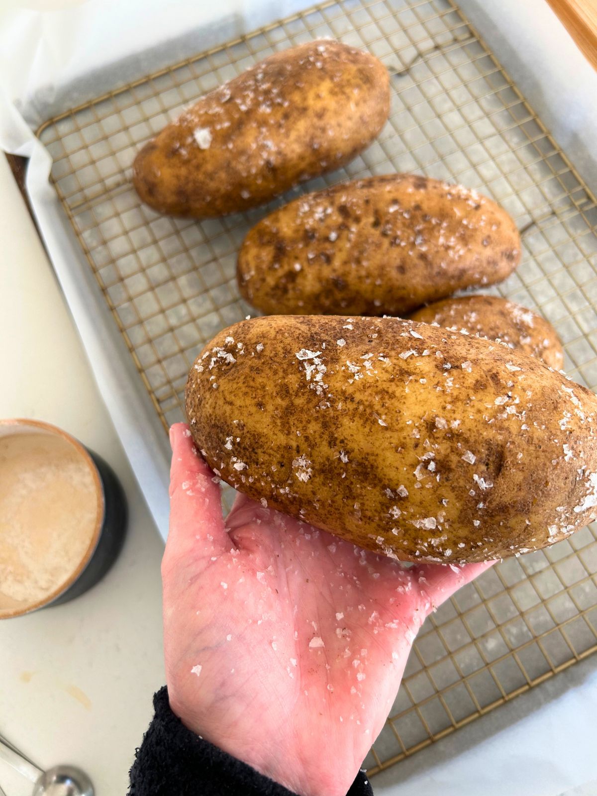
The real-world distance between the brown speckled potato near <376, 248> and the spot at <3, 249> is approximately 204 mm.
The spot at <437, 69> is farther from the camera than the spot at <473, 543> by 176 mm.
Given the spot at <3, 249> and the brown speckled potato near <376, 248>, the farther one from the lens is the spot at <3, 249>.
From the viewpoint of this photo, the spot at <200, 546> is 254 mm away.
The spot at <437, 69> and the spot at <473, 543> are 296 mm apart.
